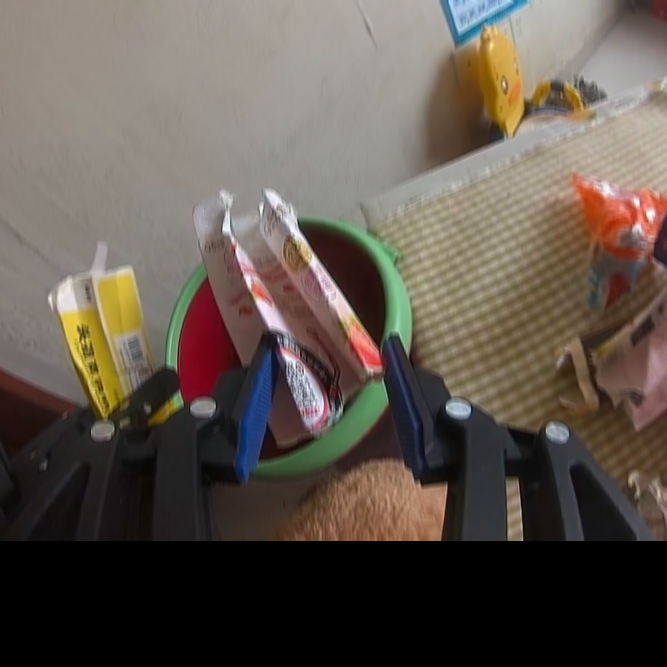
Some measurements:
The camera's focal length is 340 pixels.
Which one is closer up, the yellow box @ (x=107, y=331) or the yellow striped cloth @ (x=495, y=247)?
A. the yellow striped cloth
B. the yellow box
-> B
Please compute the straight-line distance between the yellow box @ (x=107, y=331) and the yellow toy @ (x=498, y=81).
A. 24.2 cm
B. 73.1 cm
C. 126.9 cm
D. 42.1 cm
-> B
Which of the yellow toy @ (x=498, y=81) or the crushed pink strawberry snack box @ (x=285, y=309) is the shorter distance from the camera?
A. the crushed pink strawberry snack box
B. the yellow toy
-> A
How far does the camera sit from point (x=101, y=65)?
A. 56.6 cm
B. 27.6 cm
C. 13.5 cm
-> B
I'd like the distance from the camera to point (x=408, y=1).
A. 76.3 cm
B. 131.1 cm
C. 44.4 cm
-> C
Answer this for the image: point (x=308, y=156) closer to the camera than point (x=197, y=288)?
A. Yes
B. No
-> B
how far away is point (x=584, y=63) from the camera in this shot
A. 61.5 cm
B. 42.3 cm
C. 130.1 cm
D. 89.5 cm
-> D
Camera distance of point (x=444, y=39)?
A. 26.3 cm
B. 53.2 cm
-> B
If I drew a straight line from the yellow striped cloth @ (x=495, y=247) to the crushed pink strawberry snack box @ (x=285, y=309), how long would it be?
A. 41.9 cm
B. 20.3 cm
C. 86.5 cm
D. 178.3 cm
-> B
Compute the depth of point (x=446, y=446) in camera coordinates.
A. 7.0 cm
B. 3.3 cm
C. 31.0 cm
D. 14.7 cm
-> A
